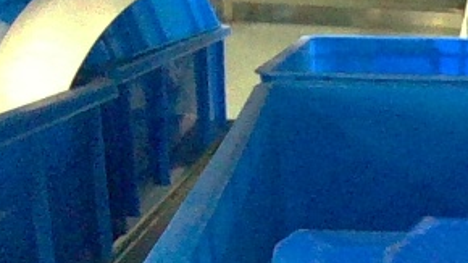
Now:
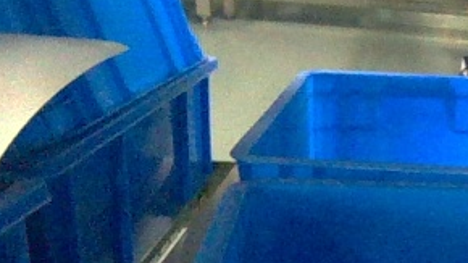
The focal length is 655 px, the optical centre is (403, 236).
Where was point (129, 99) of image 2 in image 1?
[166, 41]
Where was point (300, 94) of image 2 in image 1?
[304, 51]
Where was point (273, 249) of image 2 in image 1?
[293, 137]
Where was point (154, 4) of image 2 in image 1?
out of view
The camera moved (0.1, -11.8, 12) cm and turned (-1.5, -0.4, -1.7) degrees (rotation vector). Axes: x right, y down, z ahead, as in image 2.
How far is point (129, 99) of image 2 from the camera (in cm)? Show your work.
In image 1: (166, 41)
Lens distortion: small
Corrected for the turn = (166, 41) rotated by (1.5, 0.4, 1.7) degrees = (175, 16)
Disparity in y = 16 - 99 = -83 px
Pixels from centre = 16 - 236 = -220 px
Depth = (focal length * move down - pixels from centre * move ahead) / disparity = (655 * (-11.8) - (-220) * 12) / (-83) = (-7729 - (-2640)) / (-83) = -5089 / (-83) = 61.3 cm
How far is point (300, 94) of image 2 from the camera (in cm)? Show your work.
In image 1: (304, 51)
Lens distortion: small
Corrected for the turn = (304, 51) rotated by (1.5, 0.4, 1.7) degrees = (314, 30)
Disparity in y = 30 - 94 = -64 px
Pixels from centre = 30 - 236 = -206 px
Depth = (focal length * move down - pixels from centre * move ahead) / disparity = (655 * (-11.8) - (-206) * 12) / (-64) = (-7729 - (-2472)) / (-64) = -5257 / (-64) = 82.1 cm
